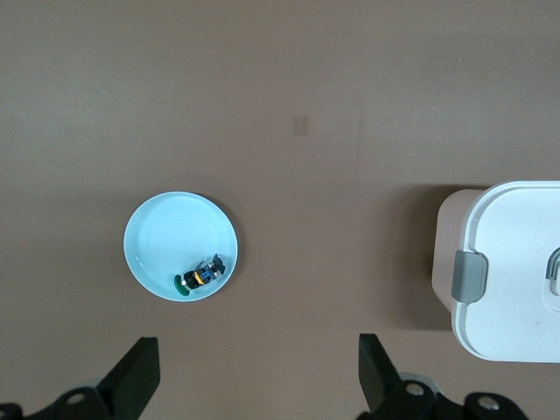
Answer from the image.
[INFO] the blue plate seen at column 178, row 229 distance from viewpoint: 0.551 metres.
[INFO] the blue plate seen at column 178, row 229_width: 0.181 metres.
